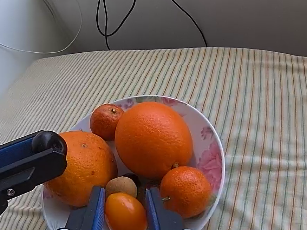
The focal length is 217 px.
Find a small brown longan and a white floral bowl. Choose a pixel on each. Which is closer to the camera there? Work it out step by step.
Small brown longan: at (121, 186), depth ≈ 15.7 cm
White floral bowl: at (209, 131), depth ≈ 17.9 cm
Comparison: 15.7 < 17.9
Closer to the camera: small brown longan
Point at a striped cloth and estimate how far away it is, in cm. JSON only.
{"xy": [297, 162], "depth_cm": 15.2}
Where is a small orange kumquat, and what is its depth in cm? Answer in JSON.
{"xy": [125, 215], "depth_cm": 11.6}
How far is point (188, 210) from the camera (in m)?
0.13
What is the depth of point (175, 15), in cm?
39.7
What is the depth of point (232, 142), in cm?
19.5
